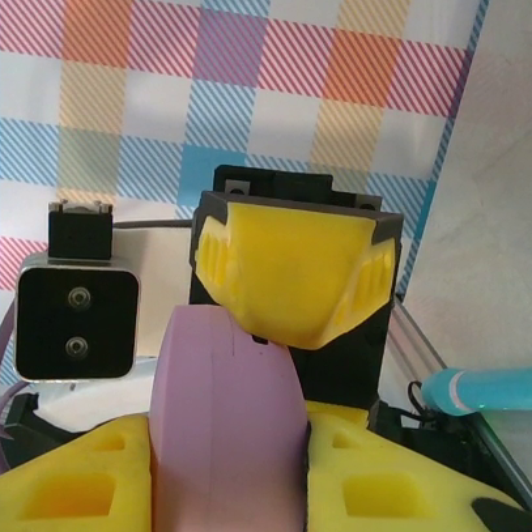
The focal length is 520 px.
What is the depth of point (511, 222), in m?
0.490
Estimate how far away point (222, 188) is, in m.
0.186
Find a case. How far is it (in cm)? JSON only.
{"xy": [226, 433], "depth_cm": 8.1}
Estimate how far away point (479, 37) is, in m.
0.658
